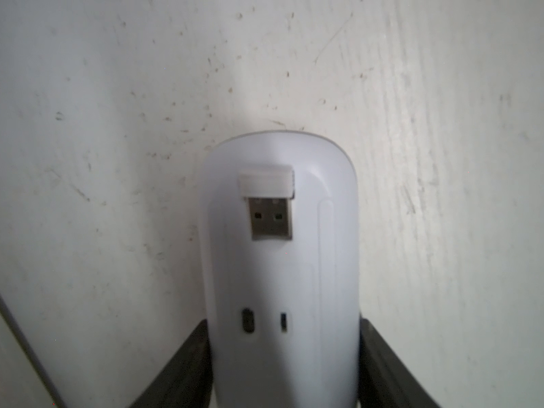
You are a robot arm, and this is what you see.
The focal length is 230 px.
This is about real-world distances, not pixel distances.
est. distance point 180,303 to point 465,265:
0.12 metres.
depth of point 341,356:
0.07 metres.
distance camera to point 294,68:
0.08 metres.
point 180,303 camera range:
0.11 metres.
